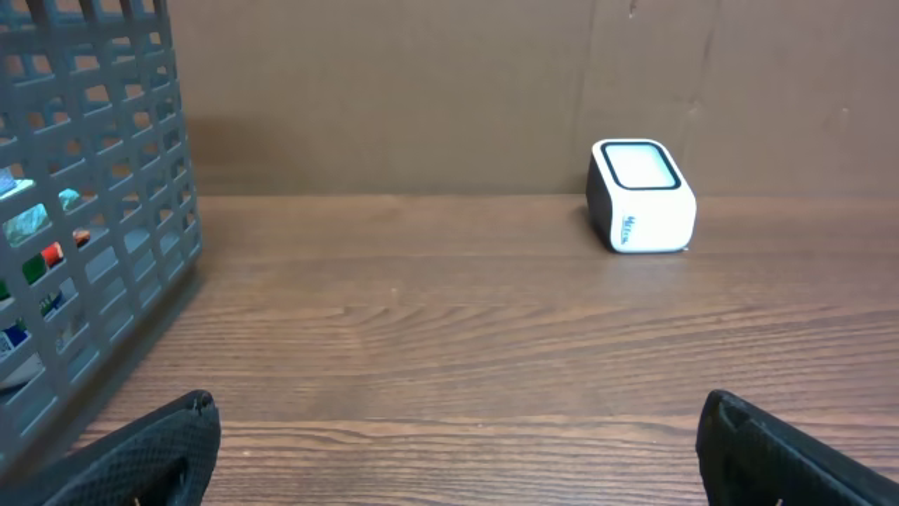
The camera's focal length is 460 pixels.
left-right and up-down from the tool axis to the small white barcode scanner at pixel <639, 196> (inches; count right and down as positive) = 8, 3
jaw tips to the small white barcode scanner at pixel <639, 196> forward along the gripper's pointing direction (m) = 0.37
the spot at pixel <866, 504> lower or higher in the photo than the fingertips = lower
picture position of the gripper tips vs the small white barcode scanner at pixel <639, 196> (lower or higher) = lower
